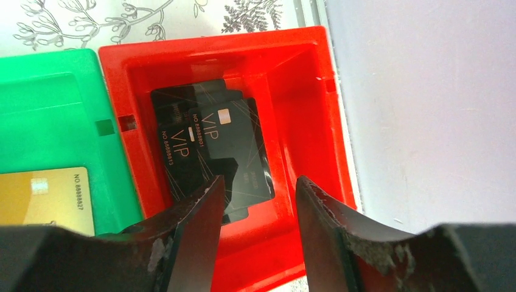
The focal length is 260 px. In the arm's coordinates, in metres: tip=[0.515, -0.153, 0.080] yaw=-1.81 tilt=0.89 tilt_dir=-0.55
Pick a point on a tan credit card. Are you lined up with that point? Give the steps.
Tan credit card: at (45, 194)
Going straight down, the gripper lands at: (231, 169)
Offset right in the picture ≈ -0.125 m
Offset up in the picture ≈ -0.012 m
Picture right, in the arm's axes = (cos(yaw), sin(yaw)) = (cos(-1.81), sin(-1.81)) = (-0.237, -0.972)
Picture up, in the arm's axes = (-sin(yaw), cos(yaw)) = (0.972, -0.237)
Move = offset right * picture right + offset up * picture up = -0.125 * (-0.237, -0.972) + (-0.012) * (0.972, -0.237) = (0.018, 0.124) m
Goal = tip + move = (0.515, -0.153) + (0.018, 0.124) = (0.533, -0.029) m
Distance to move = sqrt(0.018^2 + 0.124^2) = 0.125 m
Lined up (within 0.02 m)? 0.125 >= 0.02, so no
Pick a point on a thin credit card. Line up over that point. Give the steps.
Thin credit card: at (230, 138)
Going straight down, the gripper lands at: (231, 169)
Offset right in the picture ≈ -0.001 m
Offset up in the picture ≈ 0.025 m
Picture right, in the arm's axes = (cos(yaw), sin(yaw)) = (cos(-1.81), sin(-1.81)) = (-0.237, -0.972)
Picture up, in the arm's axes = (-sin(yaw), cos(yaw)) = (0.972, -0.237)
Move = offset right * picture right + offset up * picture up = -0.001 * (-0.237, -0.972) + 0.025 * (0.972, -0.237) = (0.025, -0.005) m
Goal = tip + move = (0.515, -0.153) + (0.025, -0.005) = (0.540, -0.158) m
Distance to move = sqrt(0.025^2 + (-0.005)^2) = 0.025 m
Lined up already (within 0.02 m)? 0.025 >= 0.02, so no
